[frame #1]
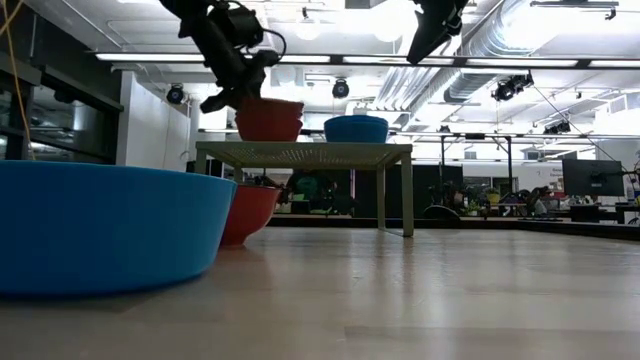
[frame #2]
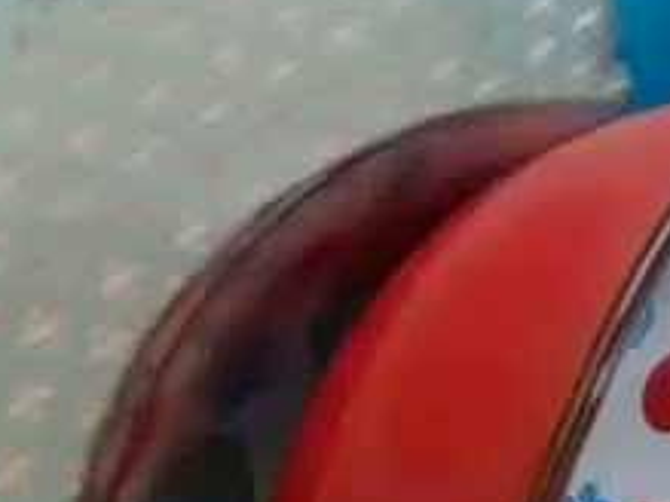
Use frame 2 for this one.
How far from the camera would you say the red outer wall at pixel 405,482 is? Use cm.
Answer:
Roughly 7.2cm.
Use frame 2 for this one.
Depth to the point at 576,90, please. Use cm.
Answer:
Roughly 22.5cm.
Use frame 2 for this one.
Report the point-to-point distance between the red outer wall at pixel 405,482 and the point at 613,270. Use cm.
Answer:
Roughly 2.1cm.
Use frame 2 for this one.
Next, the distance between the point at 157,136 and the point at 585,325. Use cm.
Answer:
Roughly 11.7cm.
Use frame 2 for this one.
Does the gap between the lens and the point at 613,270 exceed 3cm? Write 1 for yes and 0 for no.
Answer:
1
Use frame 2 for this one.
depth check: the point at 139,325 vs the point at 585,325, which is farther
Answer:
The point at 139,325.
